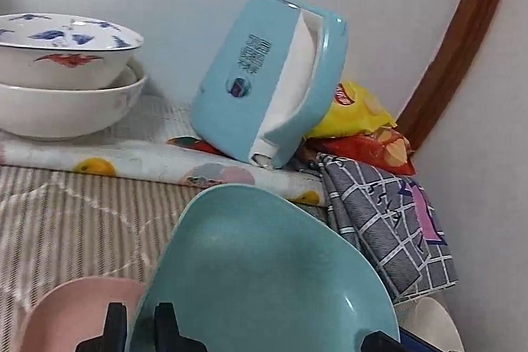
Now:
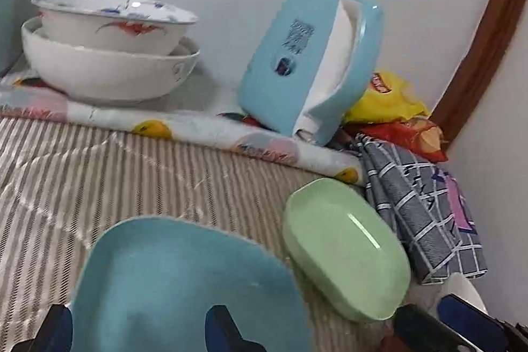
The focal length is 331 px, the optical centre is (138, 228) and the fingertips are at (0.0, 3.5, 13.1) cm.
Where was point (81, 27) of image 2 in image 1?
[16, 61]
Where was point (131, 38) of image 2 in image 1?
[68, 70]
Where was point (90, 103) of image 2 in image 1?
[29, 140]
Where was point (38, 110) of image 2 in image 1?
out of view
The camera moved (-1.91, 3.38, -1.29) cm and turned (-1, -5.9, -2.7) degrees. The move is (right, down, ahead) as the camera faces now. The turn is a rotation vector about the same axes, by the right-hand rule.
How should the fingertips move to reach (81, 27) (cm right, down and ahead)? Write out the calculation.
Same point in image 1: (16, 61)
Lens distortion: too large to triangulate
Depth by eye ≈ 25.0 cm
Right of the camera ≈ -5.0 cm
Down from the camera ≈ -17.7 cm
Offset = (right, down, depth) − fingertips = (-5.0, -17.7, 25.0) − (0.0, 3.5, 13.1) = (-5.0, -21.2, 11.9) cm
Between the fingers? no
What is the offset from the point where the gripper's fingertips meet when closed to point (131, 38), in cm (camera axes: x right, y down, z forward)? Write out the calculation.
Same point in image 1: (68, 70)
Lens distortion: too large to triangulate
Depth by eye ≈ 25.7 cm
Right of the camera ≈ -0.7 cm
Down from the camera ≈ -16.8 cm
Offset = (right, down, depth) − fingertips = (-0.7, -16.8, 25.7) − (0.0, 3.5, 13.1) = (-0.7, -20.3, 12.6) cm
Between the fingers? no
